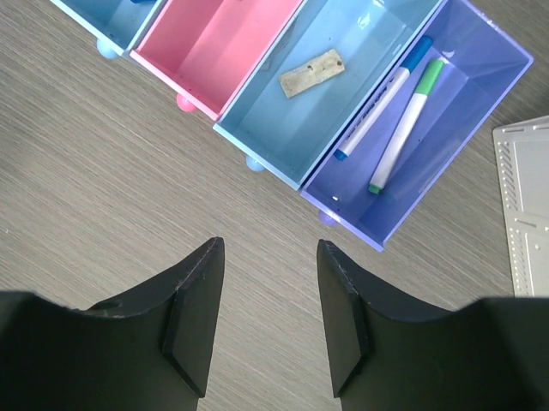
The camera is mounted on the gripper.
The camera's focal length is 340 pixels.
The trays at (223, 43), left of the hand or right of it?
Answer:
left
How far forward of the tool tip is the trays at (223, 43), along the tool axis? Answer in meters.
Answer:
0.213
